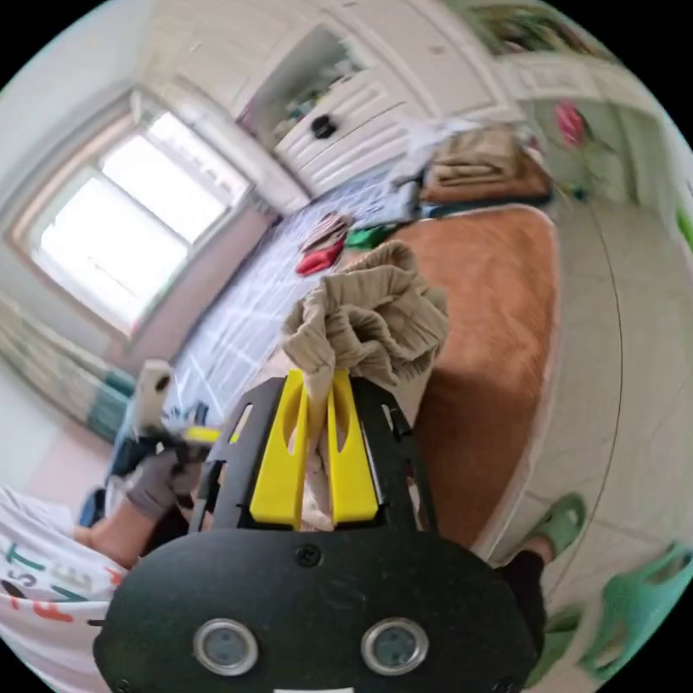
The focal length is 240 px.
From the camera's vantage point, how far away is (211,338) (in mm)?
1253

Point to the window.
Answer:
(139,219)

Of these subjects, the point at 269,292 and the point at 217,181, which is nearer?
the point at 269,292

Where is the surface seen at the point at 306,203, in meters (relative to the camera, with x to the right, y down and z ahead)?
(-0.303, -1.174, 1.752)

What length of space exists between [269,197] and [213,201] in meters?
0.661

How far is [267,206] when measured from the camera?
6.568ft

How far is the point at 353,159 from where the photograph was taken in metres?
1.270

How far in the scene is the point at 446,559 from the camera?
3.9cm

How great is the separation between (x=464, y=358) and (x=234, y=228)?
227.8cm

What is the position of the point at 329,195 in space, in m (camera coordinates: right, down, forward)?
(-0.109, -1.146, 1.625)

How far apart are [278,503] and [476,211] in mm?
748

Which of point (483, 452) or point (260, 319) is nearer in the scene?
point (483, 452)

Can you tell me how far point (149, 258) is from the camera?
1.643 metres

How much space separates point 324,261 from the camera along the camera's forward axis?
860mm

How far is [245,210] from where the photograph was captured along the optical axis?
1961mm

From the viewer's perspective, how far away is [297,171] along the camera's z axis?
1.522 m

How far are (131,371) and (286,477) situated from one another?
2179 millimetres

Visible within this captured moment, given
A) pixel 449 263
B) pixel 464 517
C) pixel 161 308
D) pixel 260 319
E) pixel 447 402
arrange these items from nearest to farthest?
pixel 464 517, pixel 447 402, pixel 449 263, pixel 260 319, pixel 161 308
